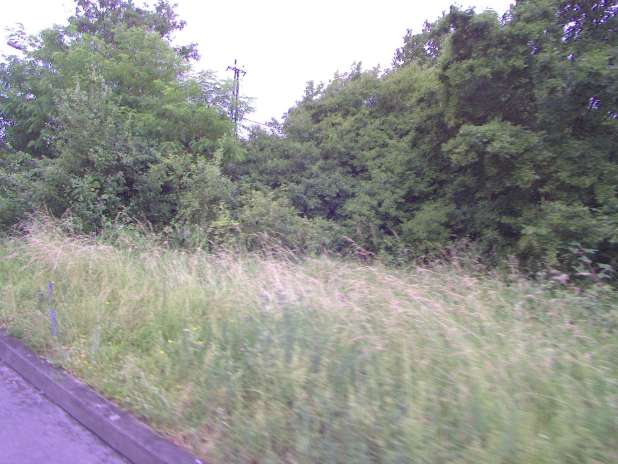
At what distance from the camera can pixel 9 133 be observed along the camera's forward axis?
1437 cm

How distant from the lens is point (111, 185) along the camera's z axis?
8844 millimetres

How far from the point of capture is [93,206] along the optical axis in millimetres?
8402

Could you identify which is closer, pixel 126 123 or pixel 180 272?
pixel 180 272

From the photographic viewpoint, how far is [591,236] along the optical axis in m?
6.52

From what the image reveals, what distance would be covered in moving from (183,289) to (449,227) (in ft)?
23.7

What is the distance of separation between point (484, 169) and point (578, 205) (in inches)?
78.4

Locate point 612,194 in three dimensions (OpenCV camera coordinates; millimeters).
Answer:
(5617, -668, 7024)

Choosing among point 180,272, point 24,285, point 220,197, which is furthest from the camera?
point 220,197

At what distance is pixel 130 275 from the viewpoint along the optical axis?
5377mm

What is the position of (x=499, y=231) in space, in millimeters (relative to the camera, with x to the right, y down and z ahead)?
(4169, -16, 8325)

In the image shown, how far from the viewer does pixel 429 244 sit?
9.14 metres

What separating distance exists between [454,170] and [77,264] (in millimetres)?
9447

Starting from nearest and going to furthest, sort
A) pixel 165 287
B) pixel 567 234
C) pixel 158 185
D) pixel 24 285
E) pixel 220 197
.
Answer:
pixel 165 287 → pixel 24 285 → pixel 567 234 → pixel 220 197 → pixel 158 185

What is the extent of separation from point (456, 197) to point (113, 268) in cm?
833

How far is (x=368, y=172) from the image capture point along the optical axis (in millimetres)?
11389

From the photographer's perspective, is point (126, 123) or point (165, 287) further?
point (126, 123)

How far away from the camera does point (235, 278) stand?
18.0 ft

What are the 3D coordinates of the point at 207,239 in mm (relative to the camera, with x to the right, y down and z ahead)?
(-2167, 147, 8167)

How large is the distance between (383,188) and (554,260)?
4511 millimetres

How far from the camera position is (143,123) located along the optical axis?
398 inches

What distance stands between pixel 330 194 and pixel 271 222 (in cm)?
317
